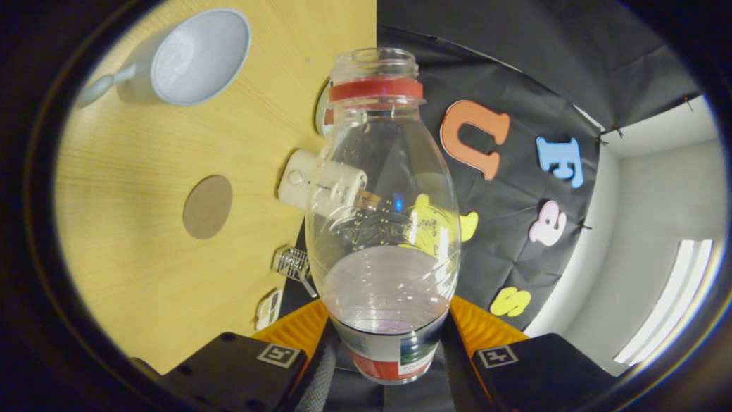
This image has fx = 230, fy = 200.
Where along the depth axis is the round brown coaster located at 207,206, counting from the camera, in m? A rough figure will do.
Looks like 0.29 metres.

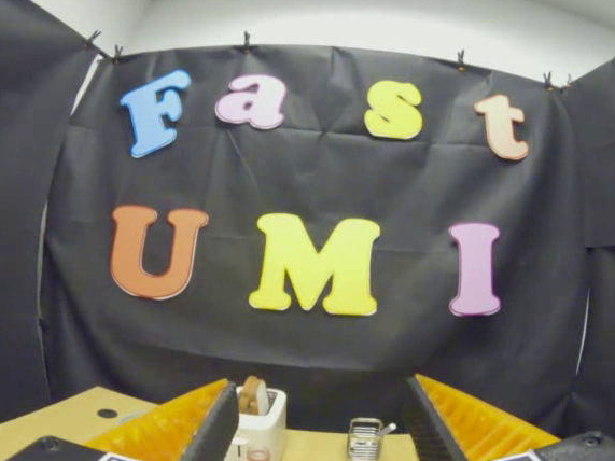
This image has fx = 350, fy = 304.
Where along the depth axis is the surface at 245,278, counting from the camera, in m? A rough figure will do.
Looks like 0.94 metres.

